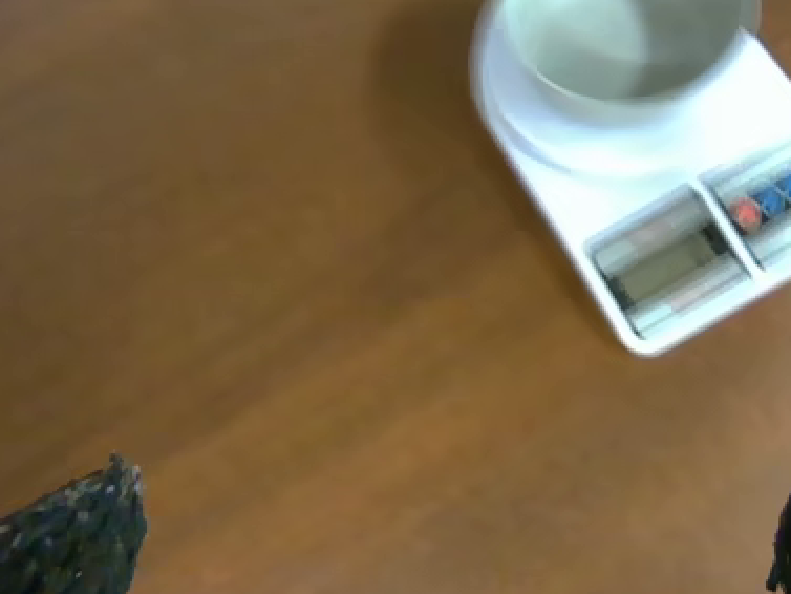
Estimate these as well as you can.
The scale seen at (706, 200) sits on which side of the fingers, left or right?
right
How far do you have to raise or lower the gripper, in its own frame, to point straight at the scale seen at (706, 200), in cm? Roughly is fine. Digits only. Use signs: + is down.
5
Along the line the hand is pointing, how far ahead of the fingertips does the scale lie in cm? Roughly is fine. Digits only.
27
